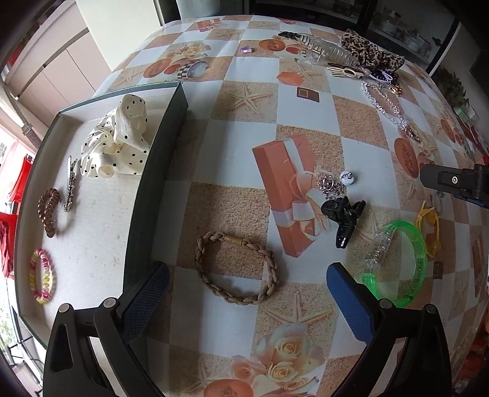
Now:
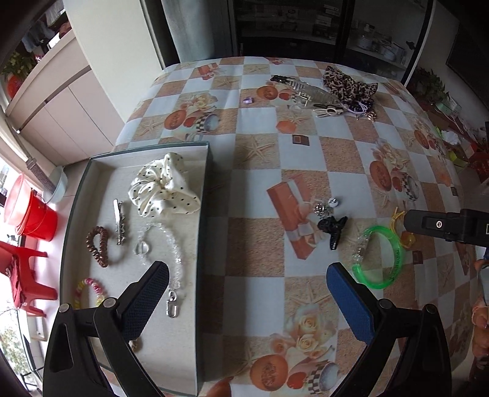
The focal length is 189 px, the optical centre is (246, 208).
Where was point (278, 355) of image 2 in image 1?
[242, 381]
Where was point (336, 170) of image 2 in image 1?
[352, 137]
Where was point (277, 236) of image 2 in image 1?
[258, 217]
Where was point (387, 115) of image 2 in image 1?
[412, 94]
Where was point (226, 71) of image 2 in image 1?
[228, 25]
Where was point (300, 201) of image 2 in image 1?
[299, 169]
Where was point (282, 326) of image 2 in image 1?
[251, 348]
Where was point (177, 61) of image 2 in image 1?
[178, 18]
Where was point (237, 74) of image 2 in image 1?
[240, 28]
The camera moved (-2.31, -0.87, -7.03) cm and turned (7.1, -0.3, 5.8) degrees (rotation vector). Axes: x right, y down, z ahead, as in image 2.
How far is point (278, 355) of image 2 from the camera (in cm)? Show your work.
Match in image 1: (242, 381)
Lens distortion: too large to triangulate
Depth by eye ≈ 15.5 cm
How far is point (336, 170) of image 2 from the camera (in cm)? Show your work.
Match in image 1: (352, 137)
Lens distortion: too large to triangulate
Depth by eye ≈ 23.6 cm
